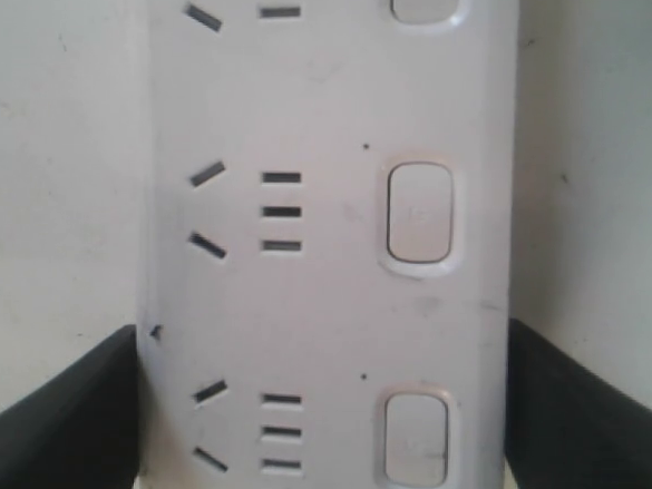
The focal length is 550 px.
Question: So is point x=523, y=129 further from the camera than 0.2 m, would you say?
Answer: No

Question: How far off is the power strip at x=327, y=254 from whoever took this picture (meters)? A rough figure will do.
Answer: 0.10 m or so.

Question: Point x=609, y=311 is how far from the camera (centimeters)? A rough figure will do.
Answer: Looks like 12 cm.

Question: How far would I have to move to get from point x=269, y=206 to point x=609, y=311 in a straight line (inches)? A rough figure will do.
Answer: 3 in or so.

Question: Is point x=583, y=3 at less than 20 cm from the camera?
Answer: Yes

